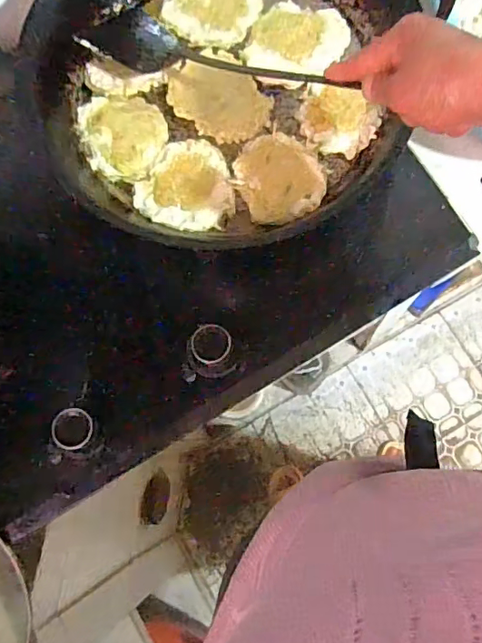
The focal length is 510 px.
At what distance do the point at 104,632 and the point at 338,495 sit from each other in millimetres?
659

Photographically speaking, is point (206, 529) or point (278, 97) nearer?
point (278, 97)

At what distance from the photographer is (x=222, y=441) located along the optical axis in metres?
1.318

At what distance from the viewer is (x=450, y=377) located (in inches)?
50.48

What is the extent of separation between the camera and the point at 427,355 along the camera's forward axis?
4.286ft

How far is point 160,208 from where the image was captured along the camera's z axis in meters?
0.492

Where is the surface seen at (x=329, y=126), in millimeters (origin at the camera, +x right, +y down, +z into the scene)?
(87, -187, 492)

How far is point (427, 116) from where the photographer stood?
1.025 feet

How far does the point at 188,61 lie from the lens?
1.722 ft

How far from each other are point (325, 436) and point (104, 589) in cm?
66.4

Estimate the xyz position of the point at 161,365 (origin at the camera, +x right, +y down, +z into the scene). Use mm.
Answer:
(-84, 49, 570)

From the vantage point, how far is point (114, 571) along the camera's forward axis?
0.859 meters

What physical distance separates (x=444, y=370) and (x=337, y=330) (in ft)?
2.865

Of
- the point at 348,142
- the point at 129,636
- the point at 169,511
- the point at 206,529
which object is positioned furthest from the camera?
the point at 206,529

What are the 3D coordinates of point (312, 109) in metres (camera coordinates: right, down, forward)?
(0.072, -0.207, 0.501)

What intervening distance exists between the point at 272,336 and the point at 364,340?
2.379ft

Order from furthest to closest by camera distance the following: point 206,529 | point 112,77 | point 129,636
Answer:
point 206,529
point 129,636
point 112,77

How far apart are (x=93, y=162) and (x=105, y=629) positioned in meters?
0.714

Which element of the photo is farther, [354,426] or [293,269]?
[354,426]

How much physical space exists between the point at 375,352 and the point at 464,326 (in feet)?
0.825

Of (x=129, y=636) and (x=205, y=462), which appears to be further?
(x=205, y=462)

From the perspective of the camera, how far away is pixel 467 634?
188 millimetres

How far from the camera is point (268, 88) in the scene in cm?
51.6
